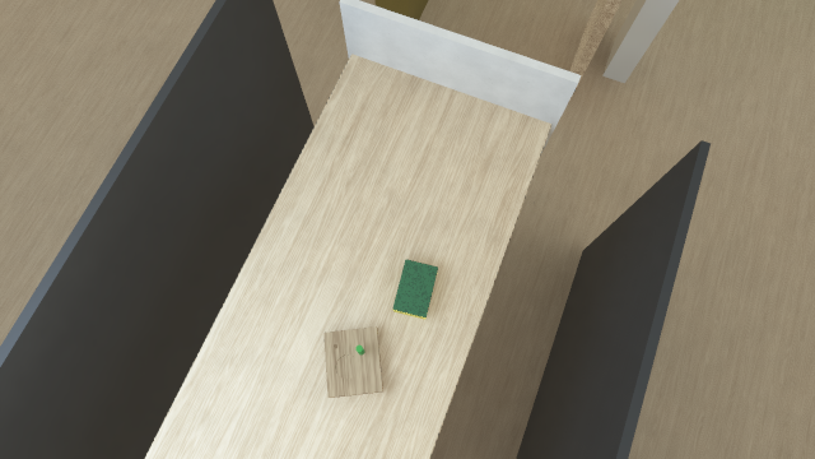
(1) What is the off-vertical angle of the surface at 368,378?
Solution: 90°.
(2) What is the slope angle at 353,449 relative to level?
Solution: 0°.
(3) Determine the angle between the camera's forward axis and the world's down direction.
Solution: 18°.
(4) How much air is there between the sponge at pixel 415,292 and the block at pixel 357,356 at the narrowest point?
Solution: 5 cm.
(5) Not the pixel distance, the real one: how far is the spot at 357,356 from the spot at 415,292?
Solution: 17 cm.
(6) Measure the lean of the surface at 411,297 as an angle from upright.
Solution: 90°.
